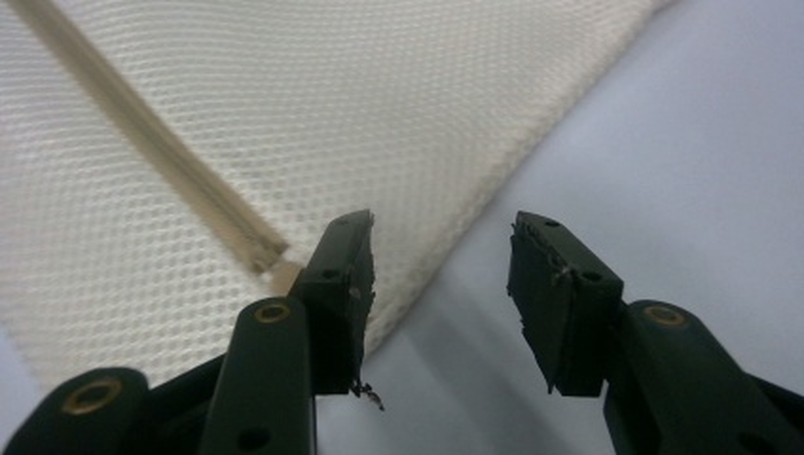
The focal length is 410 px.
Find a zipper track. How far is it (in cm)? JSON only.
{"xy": [253, 239], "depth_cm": 14.0}
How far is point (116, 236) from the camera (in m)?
0.144
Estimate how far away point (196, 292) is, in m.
0.136
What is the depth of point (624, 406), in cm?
6.5
